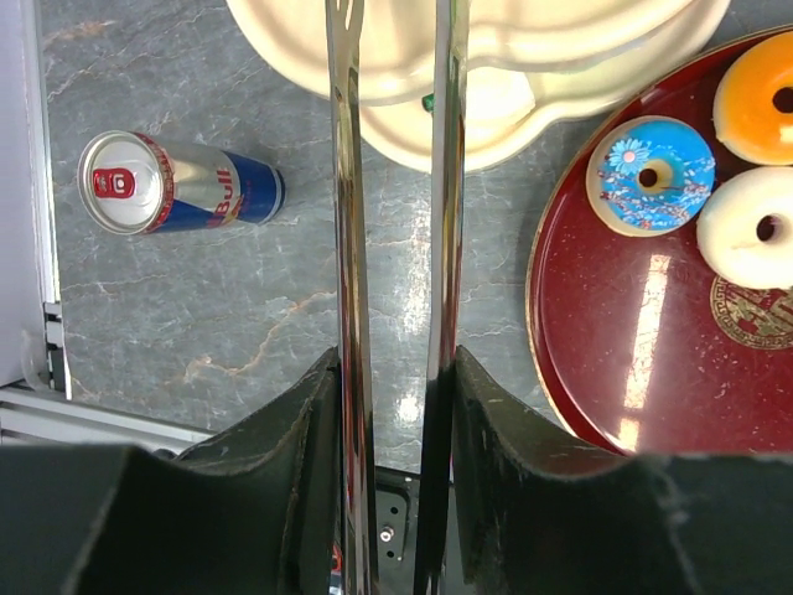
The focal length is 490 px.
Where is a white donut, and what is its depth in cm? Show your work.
Position in the image: (752, 263)
Edge pixels: (745, 172), (745, 286)
Size in the image = 286 − 172 = 114 px
Physical size ≈ 6.5 cm
Depth = focal length × physical size ÷ size in the image = 490 × 6.5 ÷ 114 = 27.9 cm
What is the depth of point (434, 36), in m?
0.192
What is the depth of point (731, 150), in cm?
27.5
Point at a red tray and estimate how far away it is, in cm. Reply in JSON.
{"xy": [659, 356], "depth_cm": 32.2}
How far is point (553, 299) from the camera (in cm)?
33.1
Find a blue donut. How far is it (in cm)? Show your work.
Position in the image: (664, 148)
Edge pixels: (619, 136), (695, 213)
Size in the image = √((695 − 619)² + (213 − 136)²) = 108 px
Physical size ≈ 6.3 cm
Depth = focal length × physical size ÷ size in the image = 490 × 6.3 ÷ 108 = 28.6 cm
